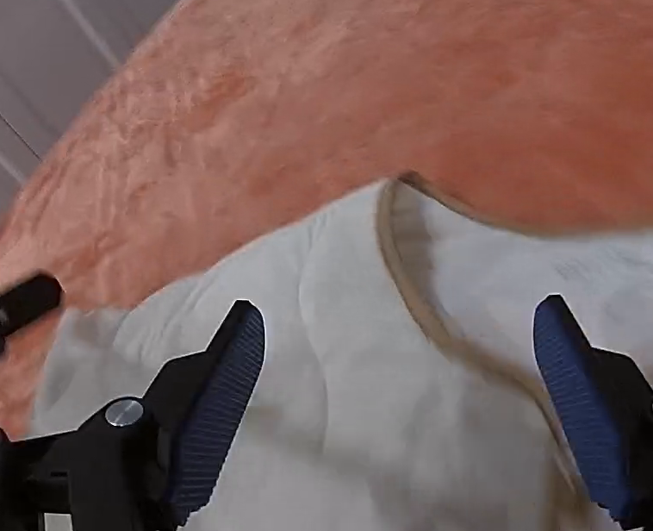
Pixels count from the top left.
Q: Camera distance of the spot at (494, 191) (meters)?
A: About 0.226 meters
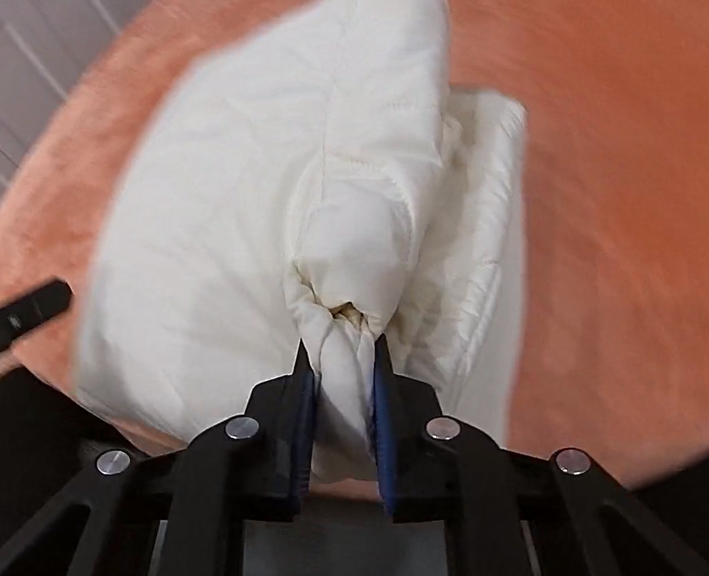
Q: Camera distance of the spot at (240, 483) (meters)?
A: About 0.069 meters
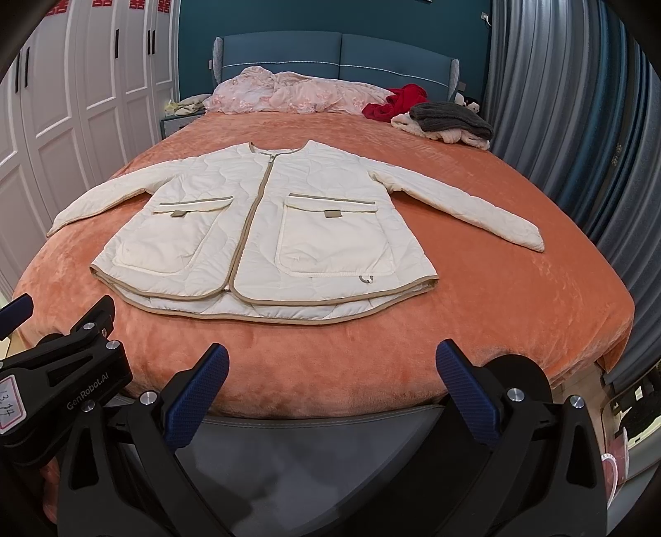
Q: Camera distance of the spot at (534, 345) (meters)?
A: About 0.264 meters
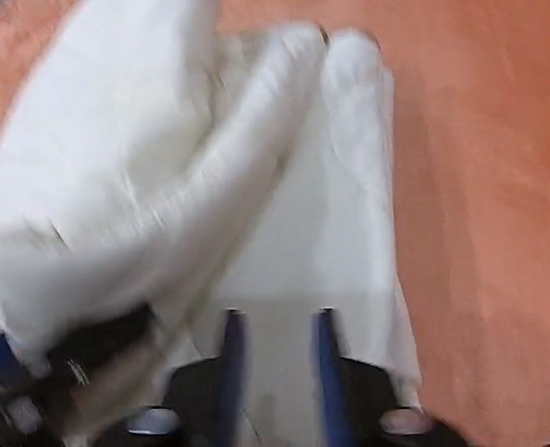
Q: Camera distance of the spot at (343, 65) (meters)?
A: About 0.245 meters
